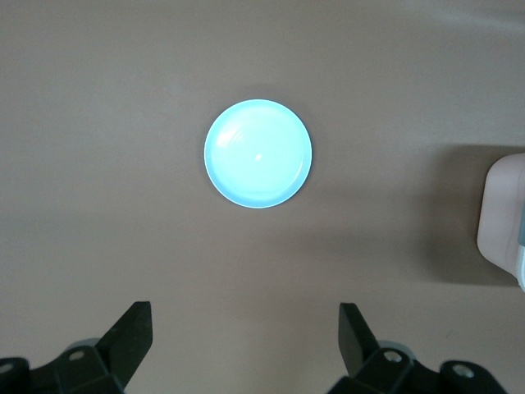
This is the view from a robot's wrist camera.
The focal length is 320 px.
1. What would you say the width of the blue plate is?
roughly 7.3 inches
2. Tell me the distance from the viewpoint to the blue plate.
It's 22.4 inches away.
